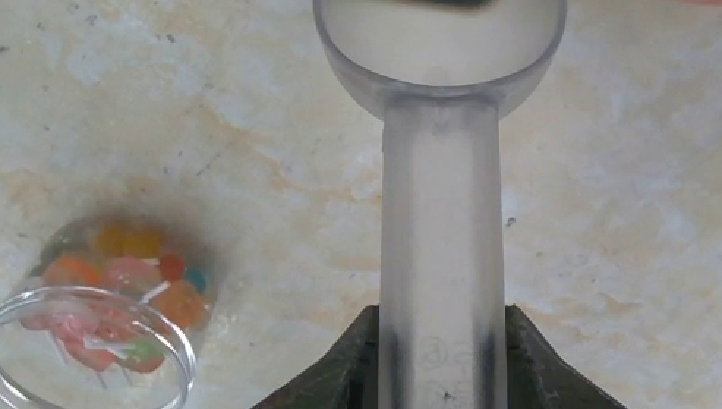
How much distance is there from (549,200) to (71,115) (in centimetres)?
20.9

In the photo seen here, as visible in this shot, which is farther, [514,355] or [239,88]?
[239,88]

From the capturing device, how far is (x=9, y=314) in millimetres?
281

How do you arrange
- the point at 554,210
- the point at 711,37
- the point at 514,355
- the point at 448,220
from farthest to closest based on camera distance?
the point at 554,210 > the point at 711,37 > the point at 448,220 > the point at 514,355

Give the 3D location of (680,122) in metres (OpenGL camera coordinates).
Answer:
(0.143, 0.037, -0.266)

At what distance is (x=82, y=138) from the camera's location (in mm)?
288

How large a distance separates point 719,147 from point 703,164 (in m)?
0.011

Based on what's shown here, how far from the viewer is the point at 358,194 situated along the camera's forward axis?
0.296 meters

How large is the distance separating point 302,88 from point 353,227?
7.2cm

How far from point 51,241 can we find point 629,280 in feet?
0.927

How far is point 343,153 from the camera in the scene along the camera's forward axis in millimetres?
285

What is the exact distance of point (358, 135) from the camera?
27.9cm

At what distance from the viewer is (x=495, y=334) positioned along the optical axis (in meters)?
0.119

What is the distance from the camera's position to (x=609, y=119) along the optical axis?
0.268 m

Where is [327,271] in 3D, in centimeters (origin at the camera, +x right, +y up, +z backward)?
(-1.6, -3.4, -32.1)

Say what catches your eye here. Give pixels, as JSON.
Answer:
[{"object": "clear scoop", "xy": [441, 3]}]

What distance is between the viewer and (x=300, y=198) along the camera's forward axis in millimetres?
299
